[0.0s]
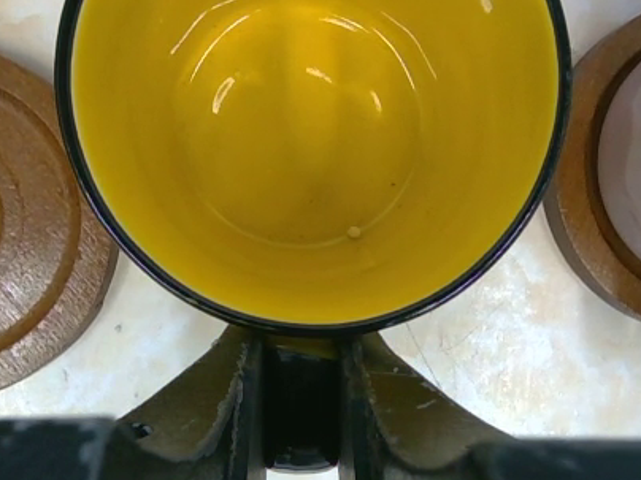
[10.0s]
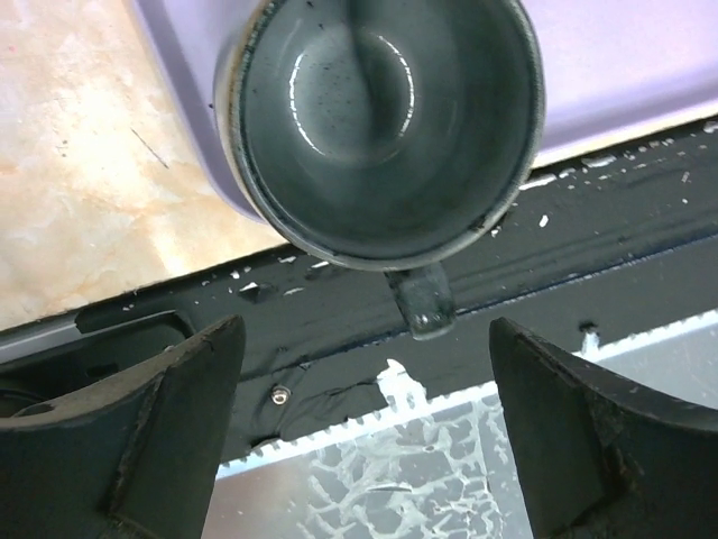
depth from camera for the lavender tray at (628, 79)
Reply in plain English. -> The lavender tray at (628, 79) sits 19.9 cm from the camera.
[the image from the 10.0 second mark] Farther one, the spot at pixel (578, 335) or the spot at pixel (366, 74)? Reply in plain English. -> Of the spot at pixel (578, 335) and the spot at pixel (366, 74), the camera is farther from the spot at pixel (578, 335).
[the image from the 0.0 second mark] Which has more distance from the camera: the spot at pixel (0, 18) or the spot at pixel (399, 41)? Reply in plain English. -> Of the spot at pixel (399, 41) and the spot at pixel (0, 18), the more remote from the camera is the spot at pixel (0, 18).
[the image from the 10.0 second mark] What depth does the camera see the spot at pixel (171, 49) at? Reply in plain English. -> In camera coordinates, the spot at pixel (171, 49) has a depth of 16.5 cm.
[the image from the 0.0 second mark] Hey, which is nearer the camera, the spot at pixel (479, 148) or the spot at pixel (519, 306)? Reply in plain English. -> For the spot at pixel (479, 148) versus the spot at pixel (519, 306), closer to the camera is the spot at pixel (479, 148).
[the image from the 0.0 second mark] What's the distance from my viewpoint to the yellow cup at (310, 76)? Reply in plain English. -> The photo places the yellow cup at (310, 76) at a depth of 14.4 cm.
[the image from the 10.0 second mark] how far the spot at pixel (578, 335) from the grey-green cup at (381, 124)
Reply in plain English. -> The direct distance between the spot at pixel (578, 335) and the grey-green cup at (381, 124) works out to 17.4 cm.
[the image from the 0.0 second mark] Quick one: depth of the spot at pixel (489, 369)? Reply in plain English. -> Relative to the camera, the spot at pixel (489, 369) sits at a depth of 20.7 cm.
